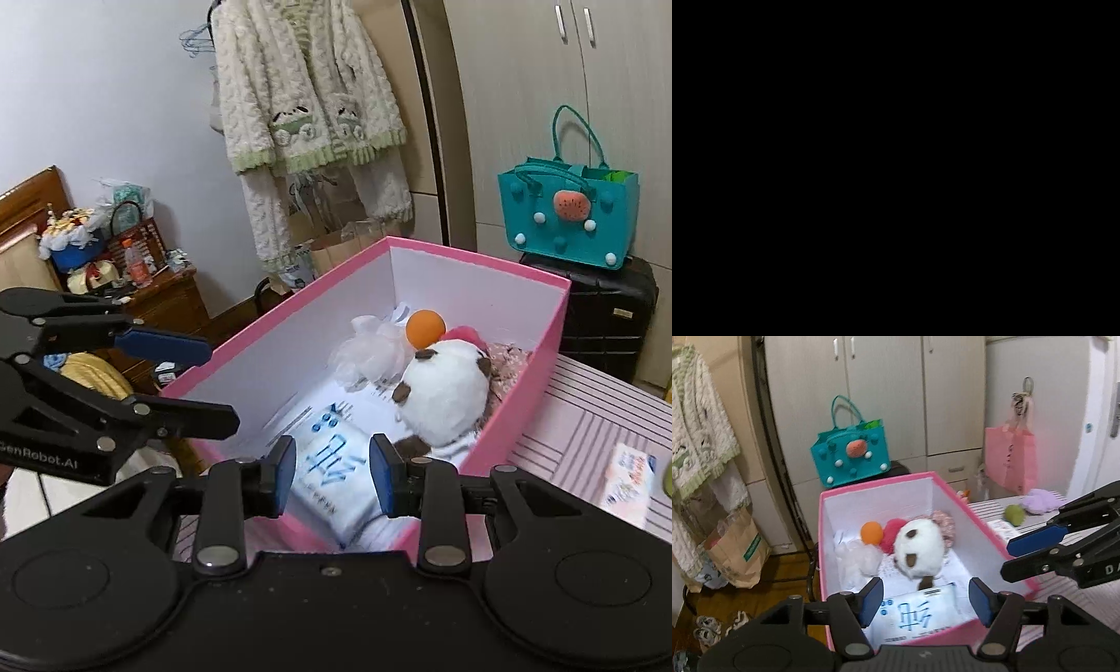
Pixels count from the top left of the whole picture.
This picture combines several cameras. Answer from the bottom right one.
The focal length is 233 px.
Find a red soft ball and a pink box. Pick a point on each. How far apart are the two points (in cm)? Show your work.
Red soft ball: at (891, 529), depth ≈ 37.9 cm
Pink box: at (877, 485), depth ≈ 38.6 cm
Offset in the image plane ≈ 8.0 cm
Depth offset = 38.6 − 37.9 = 0.7 cm
Total distance = √(offset in the image plane² + depth offset²) = √(8.0² + 0.7²) = 8.0 cm
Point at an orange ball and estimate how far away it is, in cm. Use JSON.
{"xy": [871, 532], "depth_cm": 36.5}
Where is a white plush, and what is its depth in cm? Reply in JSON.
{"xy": [917, 550], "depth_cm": 31.5}
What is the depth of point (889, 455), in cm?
109.1
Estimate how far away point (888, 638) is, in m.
0.259
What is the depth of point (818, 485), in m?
1.035
